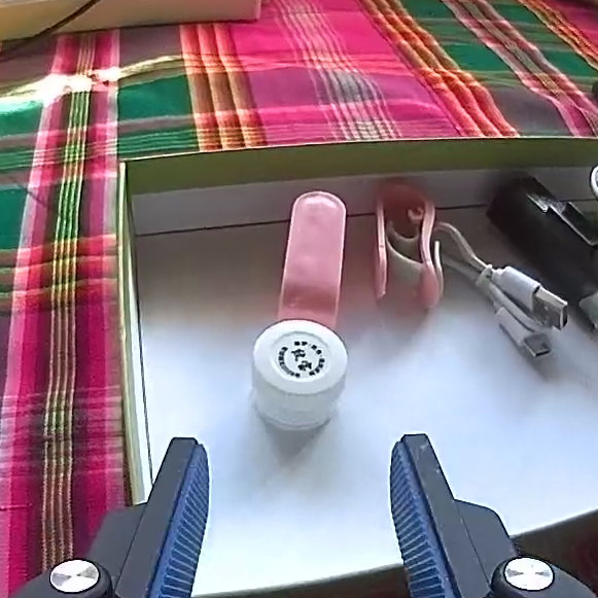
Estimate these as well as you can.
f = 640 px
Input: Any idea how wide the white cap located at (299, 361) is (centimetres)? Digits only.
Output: 2.5
